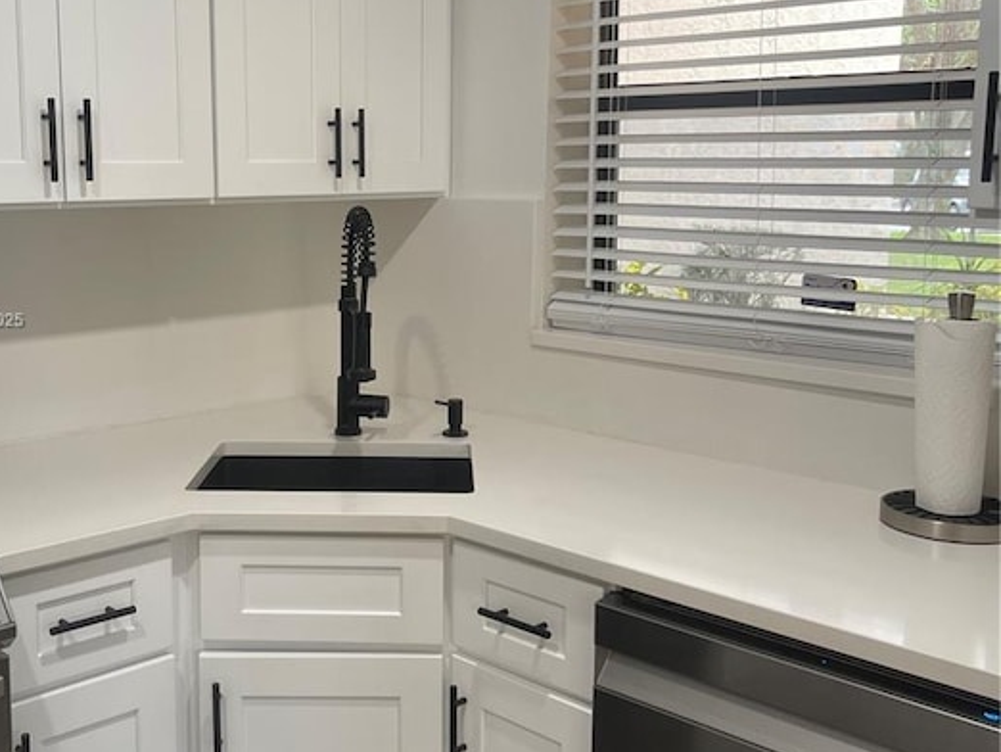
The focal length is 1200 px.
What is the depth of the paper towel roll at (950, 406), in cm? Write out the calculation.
Opposite edges: (953, 320), (953, 518)
Physical span ≈ 29.6 cm
Span in the image = 518 - 320 = 198 px
Depth = focal length * physical span / span in the image = 1200 * 29.6 / 198 = 179.4 cm
